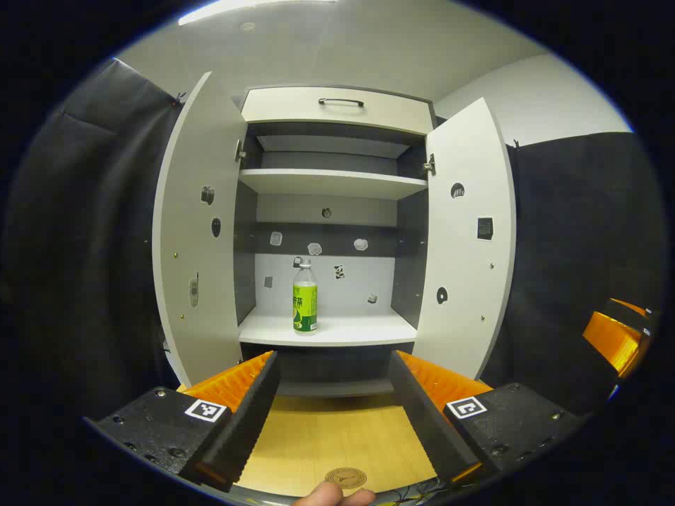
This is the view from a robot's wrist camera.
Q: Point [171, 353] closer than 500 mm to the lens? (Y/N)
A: Y.
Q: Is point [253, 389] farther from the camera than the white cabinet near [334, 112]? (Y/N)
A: N.
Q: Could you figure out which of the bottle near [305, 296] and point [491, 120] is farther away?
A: My answer is the bottle near [305, 296].
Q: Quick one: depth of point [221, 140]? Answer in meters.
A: That's 0.325 m.
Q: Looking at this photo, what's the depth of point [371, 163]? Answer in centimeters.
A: I'd say 72.9 cm.
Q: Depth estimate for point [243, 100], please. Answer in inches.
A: That's 16.3 in.
